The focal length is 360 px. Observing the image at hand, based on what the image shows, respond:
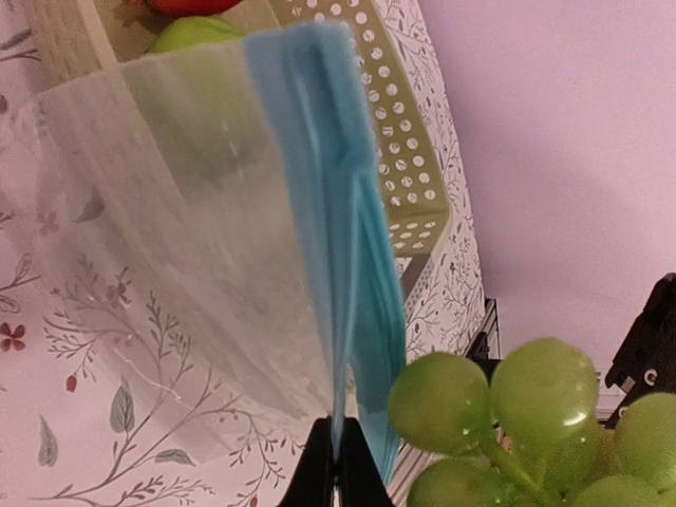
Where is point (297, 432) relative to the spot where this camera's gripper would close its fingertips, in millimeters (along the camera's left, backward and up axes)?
(28, -148, -84)

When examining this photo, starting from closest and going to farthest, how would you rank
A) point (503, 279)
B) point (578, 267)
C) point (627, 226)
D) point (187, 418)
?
point (187, 418), point (627, 226), point (578, 267), point (503, 279)

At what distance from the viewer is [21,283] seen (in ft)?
0.385

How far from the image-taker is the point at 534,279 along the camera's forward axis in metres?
0.648

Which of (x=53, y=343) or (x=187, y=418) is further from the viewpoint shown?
(x=187, y=418)

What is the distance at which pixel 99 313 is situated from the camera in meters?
0.147

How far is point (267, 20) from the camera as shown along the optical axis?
24.6 cm

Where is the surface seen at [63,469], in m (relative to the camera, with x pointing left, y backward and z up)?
(0.130, -0.116, -0.106)

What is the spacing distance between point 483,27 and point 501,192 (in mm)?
316

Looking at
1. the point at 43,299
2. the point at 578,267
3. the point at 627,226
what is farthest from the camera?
the point at 578,267

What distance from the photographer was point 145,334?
0.165m

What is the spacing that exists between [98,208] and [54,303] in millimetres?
51

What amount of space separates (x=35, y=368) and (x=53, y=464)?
0.049 m

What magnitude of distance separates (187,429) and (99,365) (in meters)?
0.064

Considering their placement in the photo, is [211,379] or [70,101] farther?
[211,379]

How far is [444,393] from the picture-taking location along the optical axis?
0.235 ft

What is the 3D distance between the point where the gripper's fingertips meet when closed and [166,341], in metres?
0.121

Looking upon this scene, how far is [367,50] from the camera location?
9.45 inches

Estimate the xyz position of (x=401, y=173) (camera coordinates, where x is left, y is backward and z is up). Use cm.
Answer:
(-5.4, -28.4, 6.1)

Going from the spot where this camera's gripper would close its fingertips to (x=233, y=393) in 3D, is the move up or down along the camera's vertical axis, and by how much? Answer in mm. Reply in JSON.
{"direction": "down", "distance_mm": 37}

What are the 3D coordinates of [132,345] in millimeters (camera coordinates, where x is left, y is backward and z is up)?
(102, -159, -49)

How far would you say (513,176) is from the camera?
60.2 cm

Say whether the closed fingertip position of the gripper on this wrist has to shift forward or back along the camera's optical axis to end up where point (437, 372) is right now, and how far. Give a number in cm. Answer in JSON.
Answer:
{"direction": "back", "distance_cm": 1.9}

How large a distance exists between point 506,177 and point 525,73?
0.653 feet

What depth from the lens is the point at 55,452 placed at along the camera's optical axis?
11.5 centimetres

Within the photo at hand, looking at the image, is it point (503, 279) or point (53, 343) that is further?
point (503, 279)

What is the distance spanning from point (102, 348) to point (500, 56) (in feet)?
2.279
